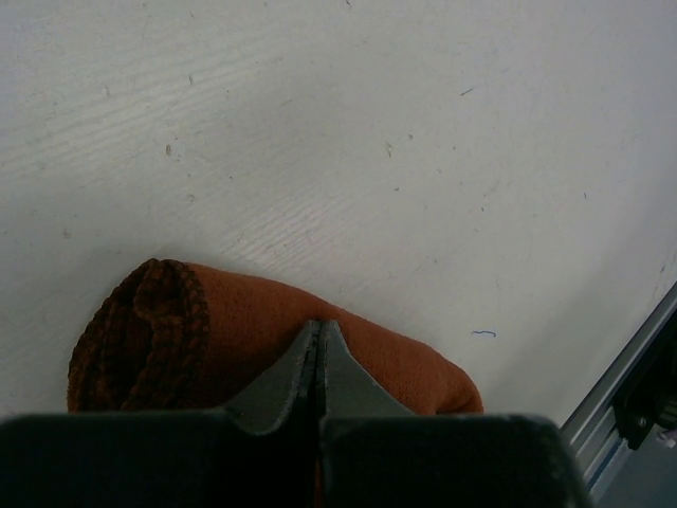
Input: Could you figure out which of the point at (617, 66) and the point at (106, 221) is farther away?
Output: Ranking the point at (617, 66) and the point at (106, 221) by depth, the farther comes out as the point at (617, 66).
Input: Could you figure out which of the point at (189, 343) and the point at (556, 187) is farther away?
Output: Of the two, the point at (189, 343) and the point at (556, 187), the farther is the point at (556, 187).
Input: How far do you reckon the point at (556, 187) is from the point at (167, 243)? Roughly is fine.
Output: The segment joining the point at (556, 187) and the point at (167, 243) has a length of 25 centimetres.
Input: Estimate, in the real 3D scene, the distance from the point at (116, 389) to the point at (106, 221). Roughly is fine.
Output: The Euclidean distance from the point at (116, 389) to the point at (106, 221) measures 6 centimetres.
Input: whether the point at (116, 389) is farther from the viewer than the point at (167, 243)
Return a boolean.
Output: False
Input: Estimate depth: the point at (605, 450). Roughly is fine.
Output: From where the picture was taken, the point at (605, 450) is about 37 centimetres away.
